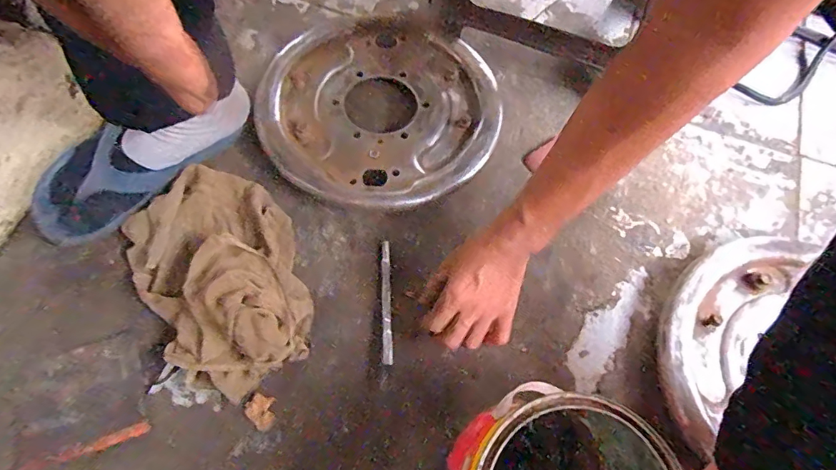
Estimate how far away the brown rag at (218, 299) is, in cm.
48.4
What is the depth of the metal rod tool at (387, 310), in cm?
50.3
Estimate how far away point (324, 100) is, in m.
0.57
